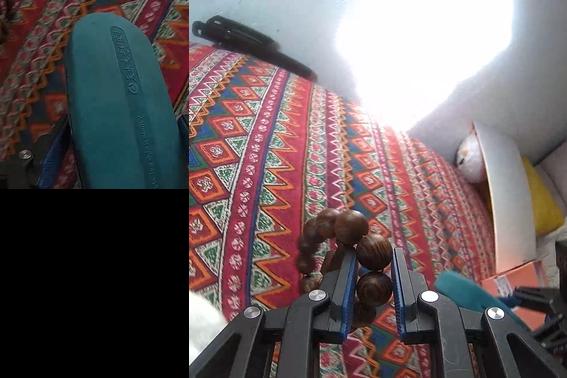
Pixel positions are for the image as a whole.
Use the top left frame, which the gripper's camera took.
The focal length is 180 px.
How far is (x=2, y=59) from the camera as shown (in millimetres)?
254

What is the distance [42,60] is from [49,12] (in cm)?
7.1

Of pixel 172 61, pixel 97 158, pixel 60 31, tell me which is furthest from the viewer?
pixel 60 31

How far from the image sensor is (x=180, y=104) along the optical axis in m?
0.17

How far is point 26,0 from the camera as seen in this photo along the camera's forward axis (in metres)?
0.26

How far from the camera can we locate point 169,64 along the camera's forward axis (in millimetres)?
176

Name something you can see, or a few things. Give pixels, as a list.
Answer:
- teal glasses case (124, 122)

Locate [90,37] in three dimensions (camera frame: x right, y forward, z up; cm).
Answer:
(-0.3, 10.4, 3.3)

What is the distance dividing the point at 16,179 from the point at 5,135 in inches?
7.67

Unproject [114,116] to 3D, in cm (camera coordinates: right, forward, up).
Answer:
(1.0, 9.0, -1.1)

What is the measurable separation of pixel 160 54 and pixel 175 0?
0.07 metres

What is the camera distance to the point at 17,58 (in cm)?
24.3

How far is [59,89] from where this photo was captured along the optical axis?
214 millimetres

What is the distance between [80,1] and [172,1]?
12.1 centimetres

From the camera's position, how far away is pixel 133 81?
9.8 cm

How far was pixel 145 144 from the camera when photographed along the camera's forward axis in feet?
0.29

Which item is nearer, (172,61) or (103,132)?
(103,132)

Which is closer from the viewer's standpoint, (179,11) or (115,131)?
(115,131)
